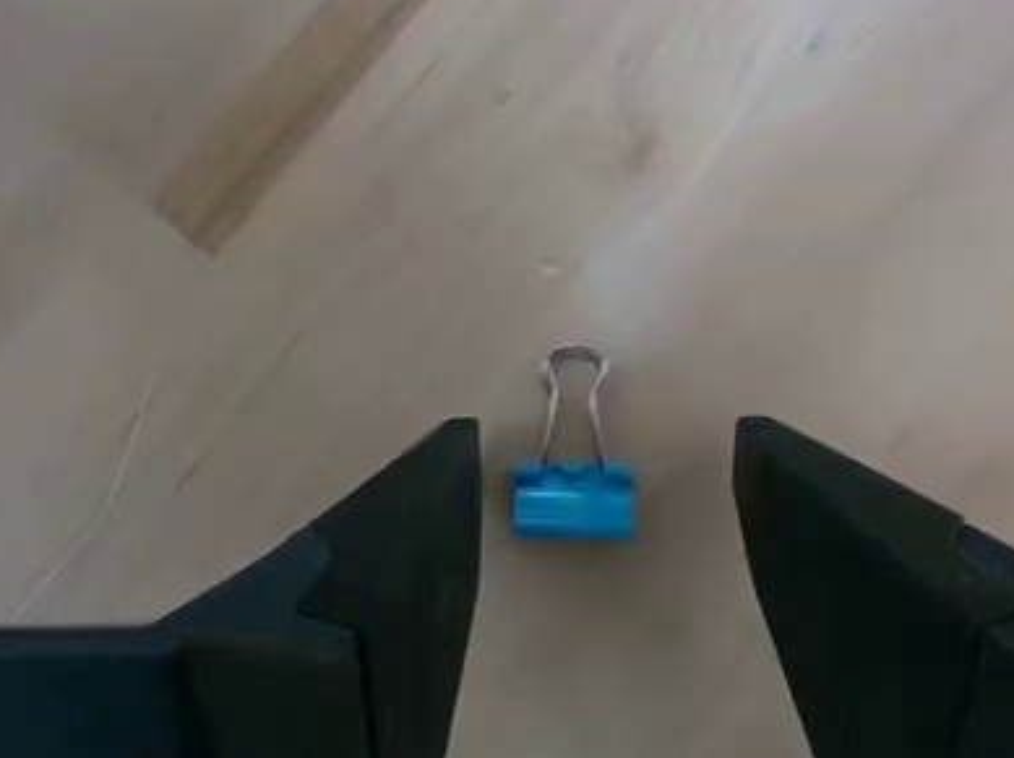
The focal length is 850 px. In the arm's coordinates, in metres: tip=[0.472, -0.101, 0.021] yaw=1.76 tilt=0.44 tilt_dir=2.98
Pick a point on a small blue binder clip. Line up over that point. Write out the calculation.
Small blue binder clip: pixel (574, 498)
Where the gripper would land: (596, 448)
Gap right in the image ~ -0.003 m
Gap up in the image ~ -0.006 m
Image right, in the arm's axes = (cos(yaw), sin(yaw)) = (cos(1.76), sin(1.76)) = (-0.188, 0.982)
Image up, in the arm's axes = (-sin(yaw), cos(yaw)) = (-0.982, -0.188)
Move = gap right * image right + gap up * image up = -0.003 * (-0.188, 0.982) + (-0.006) * (-0.982, -0.188) = (0.006, -0.002) m
Target = tip + move = (0.472, -0.101) + (0.006, -0.002) = (0.478, -0.103) m
Length of the move = sqrt(0.006**2 + (-0.002)**2) = 0.006 m
Lined up already (within 0.02 m)? 0.006 < 0.02, so yes
